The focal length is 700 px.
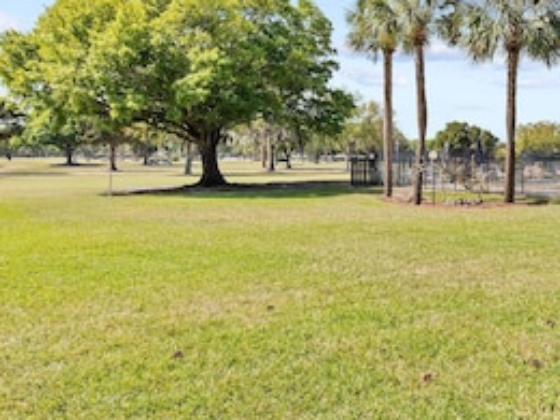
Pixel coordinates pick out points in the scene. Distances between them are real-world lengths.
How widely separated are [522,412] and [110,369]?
311 cm

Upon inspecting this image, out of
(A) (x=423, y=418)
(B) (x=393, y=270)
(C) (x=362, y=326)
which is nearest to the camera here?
(A) (x=423, y=418)

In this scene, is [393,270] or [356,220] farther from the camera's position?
[356,220]

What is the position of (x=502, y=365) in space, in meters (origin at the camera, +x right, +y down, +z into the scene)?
(1.71, 1.21, 5.24)

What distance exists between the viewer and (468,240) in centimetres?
1300

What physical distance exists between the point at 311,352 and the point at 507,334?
5.79 feet

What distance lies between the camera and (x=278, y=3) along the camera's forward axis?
33.9 meters

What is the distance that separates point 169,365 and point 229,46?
83.3 ft

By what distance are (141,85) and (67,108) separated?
3242 millimetres

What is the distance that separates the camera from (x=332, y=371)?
5331 millimetres

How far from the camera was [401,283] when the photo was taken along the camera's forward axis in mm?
8798

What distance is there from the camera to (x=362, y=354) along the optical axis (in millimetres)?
5738

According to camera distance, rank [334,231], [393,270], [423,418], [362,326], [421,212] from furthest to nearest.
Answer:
1. [421,212]
2. [334,231]
3. [393,270]
4. [362,326]
5. [423,418]

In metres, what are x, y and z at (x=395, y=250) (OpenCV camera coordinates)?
(1.96, 0.70, 11.74)

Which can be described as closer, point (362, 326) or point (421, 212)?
point (362, 326)

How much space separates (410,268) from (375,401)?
17.8 feet

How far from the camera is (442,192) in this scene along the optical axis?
2939 cm

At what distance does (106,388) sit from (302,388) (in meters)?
1.36

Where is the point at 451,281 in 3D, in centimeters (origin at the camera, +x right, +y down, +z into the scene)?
(220, 93, 883)

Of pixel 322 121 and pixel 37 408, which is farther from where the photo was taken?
pixel 322 121

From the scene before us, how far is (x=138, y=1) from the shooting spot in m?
31.6

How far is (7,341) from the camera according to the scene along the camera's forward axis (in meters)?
6.81

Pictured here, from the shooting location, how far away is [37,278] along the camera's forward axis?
9.99 meters
